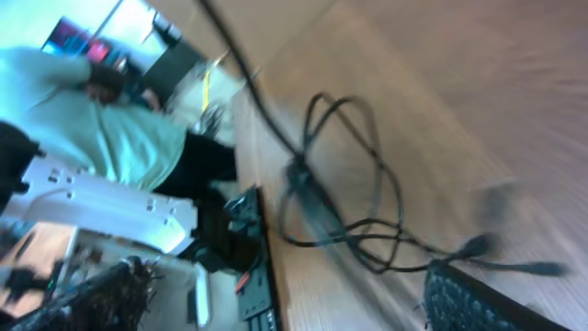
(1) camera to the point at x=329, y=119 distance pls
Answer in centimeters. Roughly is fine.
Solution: 59cm
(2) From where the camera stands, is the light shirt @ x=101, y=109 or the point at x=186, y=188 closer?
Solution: The light shirt @ x=101, y=109
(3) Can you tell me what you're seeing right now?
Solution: A tilted, blurry view of a wooden surface with a tangled black cable on it, a white robot arm part at the left, and a person in a light shirt in the background.
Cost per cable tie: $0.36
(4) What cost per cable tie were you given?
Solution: $0.36
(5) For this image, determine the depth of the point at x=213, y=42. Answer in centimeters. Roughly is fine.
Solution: 83cm
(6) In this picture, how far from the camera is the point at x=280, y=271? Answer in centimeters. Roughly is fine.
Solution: 50cm
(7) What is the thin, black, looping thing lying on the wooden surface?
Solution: A black cable
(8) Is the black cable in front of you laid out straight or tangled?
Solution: It is tangled into loose loops.
